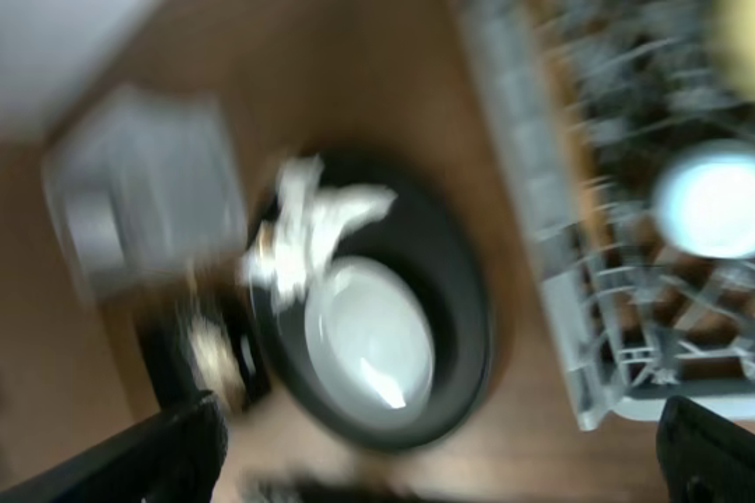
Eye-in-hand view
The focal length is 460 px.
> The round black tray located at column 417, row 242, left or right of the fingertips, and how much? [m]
0.025 meters to the left
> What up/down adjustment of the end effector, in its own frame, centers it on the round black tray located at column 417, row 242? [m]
0.119 meters down
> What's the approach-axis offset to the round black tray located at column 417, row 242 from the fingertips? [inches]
14.3 inches
